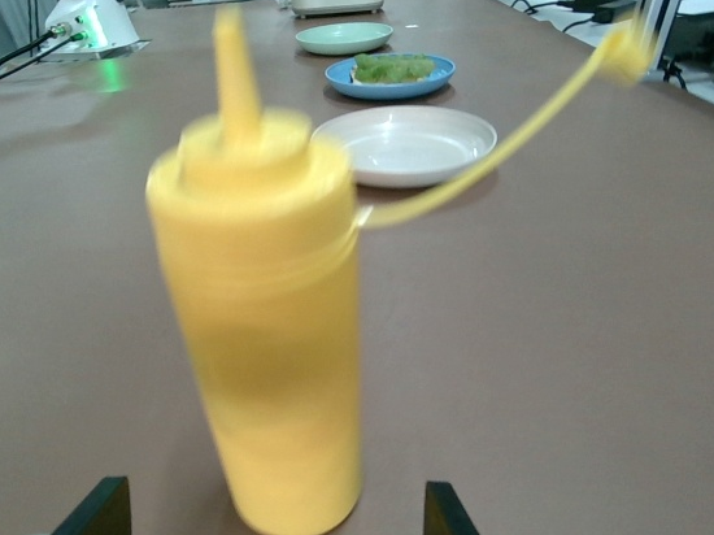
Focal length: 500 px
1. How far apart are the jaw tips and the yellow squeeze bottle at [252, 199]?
I'd put it at 3.7 inches.
